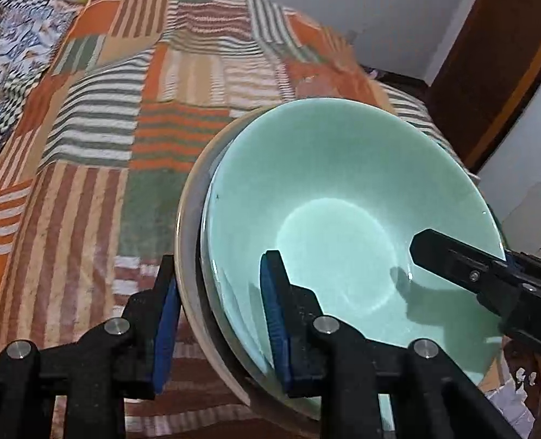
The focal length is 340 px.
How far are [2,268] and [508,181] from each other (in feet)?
5.41

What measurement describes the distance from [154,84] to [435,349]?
444mm

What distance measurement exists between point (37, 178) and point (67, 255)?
11.6 cm

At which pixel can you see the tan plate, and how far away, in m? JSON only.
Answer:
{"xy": [189, 260], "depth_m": 0.103}

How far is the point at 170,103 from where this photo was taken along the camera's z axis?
390 mm

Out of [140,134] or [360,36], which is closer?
[140,134]

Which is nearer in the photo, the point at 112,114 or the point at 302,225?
the point at 302,225

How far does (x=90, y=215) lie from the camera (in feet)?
0.92

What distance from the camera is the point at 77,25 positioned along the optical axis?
56.5cm

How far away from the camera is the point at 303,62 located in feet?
1.83

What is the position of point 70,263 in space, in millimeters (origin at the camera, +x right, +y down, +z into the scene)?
(-168, 42, 247)

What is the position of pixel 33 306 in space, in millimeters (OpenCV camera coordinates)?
(-184, 77, 212)

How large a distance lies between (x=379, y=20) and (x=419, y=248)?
2088 millimetres

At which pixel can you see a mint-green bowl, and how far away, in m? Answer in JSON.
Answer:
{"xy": [338, 206], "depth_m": 0.170}

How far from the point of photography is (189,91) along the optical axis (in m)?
0.42

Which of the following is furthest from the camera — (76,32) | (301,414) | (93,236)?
(76,32)

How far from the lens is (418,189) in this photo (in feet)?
0.56

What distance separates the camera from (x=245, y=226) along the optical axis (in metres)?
0.13

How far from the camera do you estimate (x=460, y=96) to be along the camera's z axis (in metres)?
1.97
